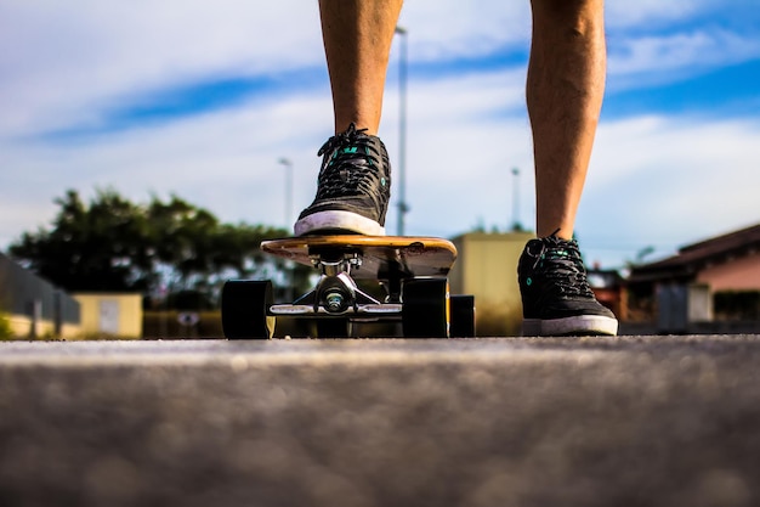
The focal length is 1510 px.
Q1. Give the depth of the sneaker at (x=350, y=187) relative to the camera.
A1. ~171.5 centimetres

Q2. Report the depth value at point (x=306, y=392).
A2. ~89.5 centimetres

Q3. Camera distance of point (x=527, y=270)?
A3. ~178.2 centimetres

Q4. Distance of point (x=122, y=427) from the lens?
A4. ~87.1 centimetres

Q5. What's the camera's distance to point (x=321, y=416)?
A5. ~87.9 centimetres

